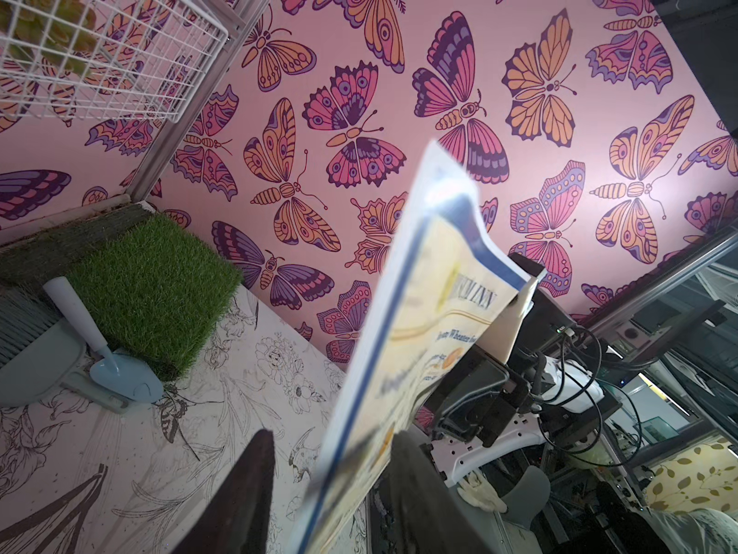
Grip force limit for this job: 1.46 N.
Operator: Between the point at (561, 365) and the point at (345, 55), what's closest to the camera?
Robot: the point at (561, 365)
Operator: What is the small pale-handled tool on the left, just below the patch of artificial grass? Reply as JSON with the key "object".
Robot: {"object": "hand trowel"}
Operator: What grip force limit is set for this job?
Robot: 1.46 N
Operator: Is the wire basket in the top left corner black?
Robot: No, the wire basket is white.
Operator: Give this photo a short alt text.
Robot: Gripper holding a printed packet near butterfly wallpaper
